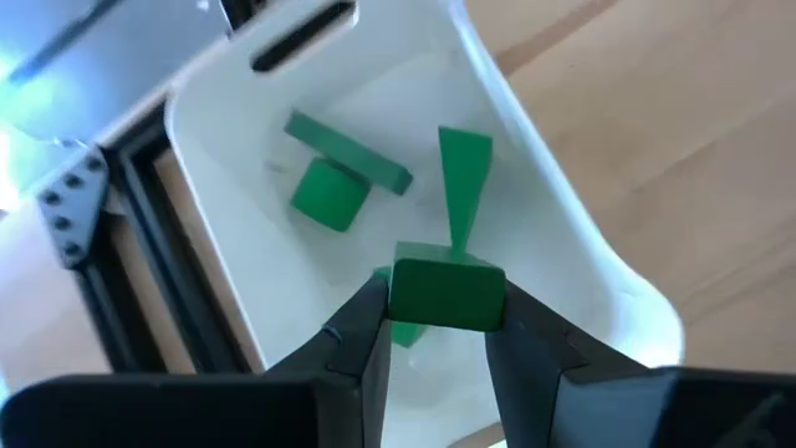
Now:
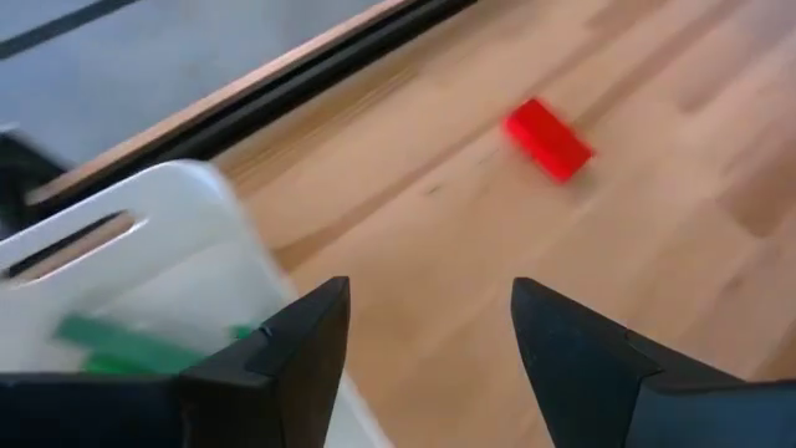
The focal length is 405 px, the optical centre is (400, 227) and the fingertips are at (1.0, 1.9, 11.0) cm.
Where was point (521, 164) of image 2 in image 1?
out of view
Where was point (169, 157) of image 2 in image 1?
out of view
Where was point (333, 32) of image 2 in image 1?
out of view
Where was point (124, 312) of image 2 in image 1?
[341, 120]
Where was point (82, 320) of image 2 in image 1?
[306, 122]
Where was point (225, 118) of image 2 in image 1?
out of view
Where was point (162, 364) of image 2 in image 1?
[373, 171]
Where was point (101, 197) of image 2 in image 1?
out of view
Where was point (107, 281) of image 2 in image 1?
[327, 84]
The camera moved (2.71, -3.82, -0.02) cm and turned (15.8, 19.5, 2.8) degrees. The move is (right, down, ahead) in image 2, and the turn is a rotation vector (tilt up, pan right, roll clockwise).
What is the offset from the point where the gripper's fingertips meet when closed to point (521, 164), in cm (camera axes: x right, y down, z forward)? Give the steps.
Match in image 1: out of view, so can't triangulate
Estimated depth ≈ 28.1 cm
Right of the camera = (x - centre x) · depth / focal length = (521 - 400) · 28.1 / 405 = 8.4 cm
Down from the camera = (y - centre y) · depth / focal length = (164 - 227) · 28.1 / 405 = -4.4 cm
From the fingertips = (right, down, depth) - fingertips = (8.4, -4.4, 28.1) - (1.0, 1.9, 11.0) = (7.4, -6.3, 17.1) cm
Between the fingers? no
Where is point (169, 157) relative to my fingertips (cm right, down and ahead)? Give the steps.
Match in image 1: out of view, so can't triangulate
Estimated depth ≈ 24.6 cm
Right of the camera ≈ -14.2 cm
Down from the camera ≈ -4.3 cm
From the fingertips = (right, down, depth) - fingertips = (-14.2, -4.3, 24.6) - (1.0, 1.9, 11.0) = (-15.2, -6.2, 13.6) cm
Between the fingers? no
